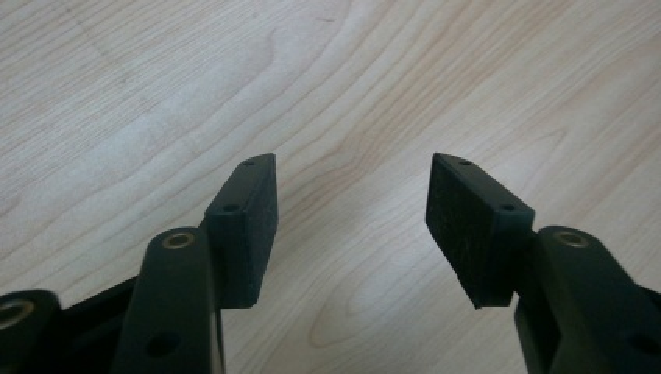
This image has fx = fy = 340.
**Question:** What's the distance from my viewpoint to the point at <622, 22>?
A. 0.10 metres
B. 0.20 metres
C. 0.03 metres
D. 0.05 metres
**Answer:** B. 0.20 metres

**Question:** What's the distance from my viewpoint to the point at <613, 217>?
A. 0.18 metres
B. 0.08 metres
**Answer:** A. 0.18 metres

**Question:** What's the distance from my viewpoint to the point at <401, 63>?
A. 0.17 metres
B. 0.12 metres
C. 0.06 metres
D. 0.09 metres
**Answer:** A. 0.17 metres

**Question:** What's the distance from my viewpoint to the point at <133, 176>?
A. 0.15 metres
B. 0.58 metres
C. 0.30 metres
D. 1.14 metres
**Answer:** A. 0.15 metres

